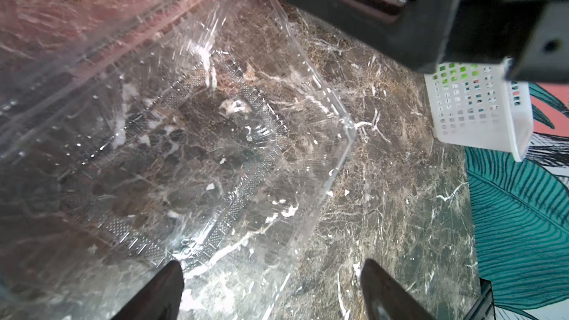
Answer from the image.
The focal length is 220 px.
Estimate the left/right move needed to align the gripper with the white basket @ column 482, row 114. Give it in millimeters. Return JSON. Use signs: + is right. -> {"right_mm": 324}
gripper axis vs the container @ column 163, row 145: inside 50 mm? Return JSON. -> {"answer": false}
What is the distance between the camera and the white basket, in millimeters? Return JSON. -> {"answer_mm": 333}
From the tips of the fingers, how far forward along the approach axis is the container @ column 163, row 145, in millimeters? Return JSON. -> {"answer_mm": 66}
